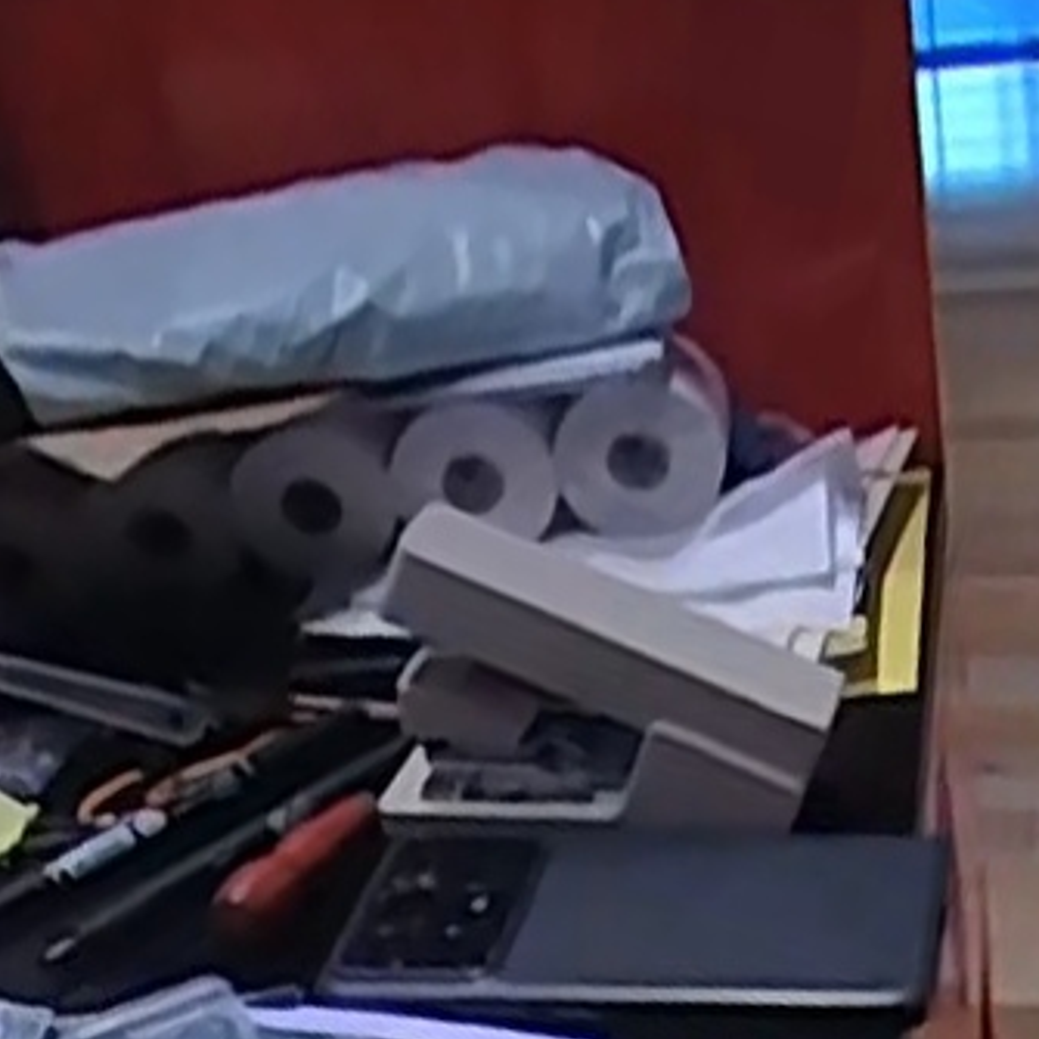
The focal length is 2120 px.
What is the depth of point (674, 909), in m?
0.57
